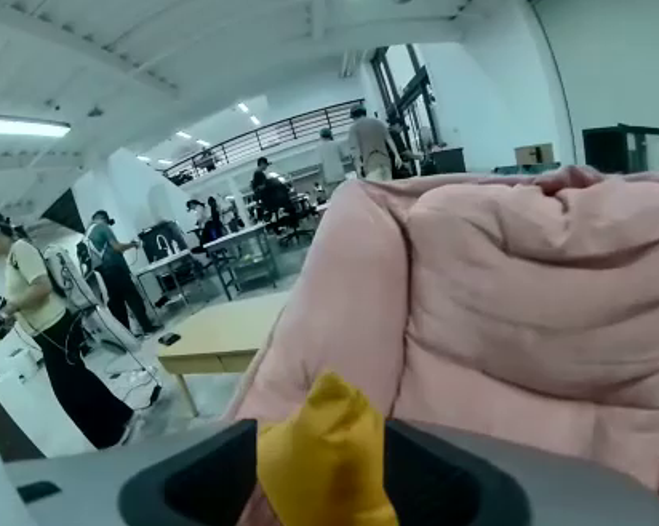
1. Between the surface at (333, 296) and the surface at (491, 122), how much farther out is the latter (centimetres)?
Roughly 240.9 cm.
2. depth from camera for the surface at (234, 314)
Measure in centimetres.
Looks like 113.8 cm.
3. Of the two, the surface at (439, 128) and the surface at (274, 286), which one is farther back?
The surface at (439, 128), it's more distant.
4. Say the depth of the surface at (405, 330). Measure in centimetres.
I'd estimate 30.4 cm.
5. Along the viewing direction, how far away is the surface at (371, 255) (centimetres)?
31.7 cm or so.
